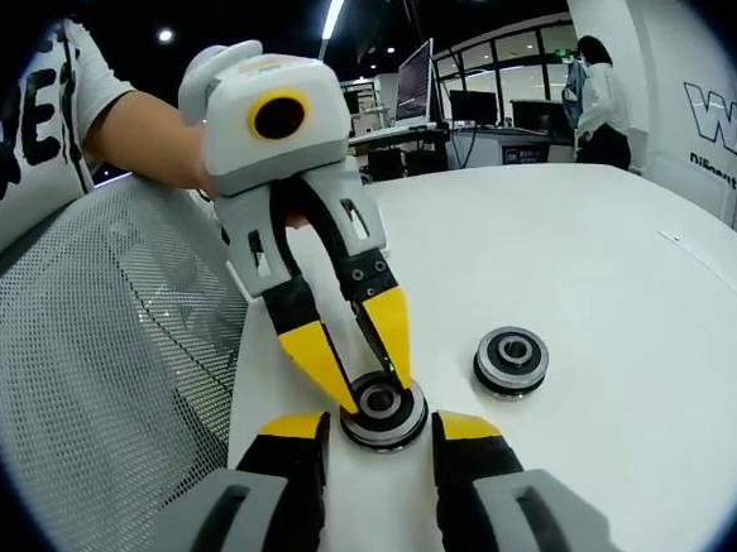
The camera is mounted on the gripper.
Q1. So how far away from us is the wheel at <383, 411> in this picture? Give it in centimeters.
A1. Looks like 11.1 centimeters.

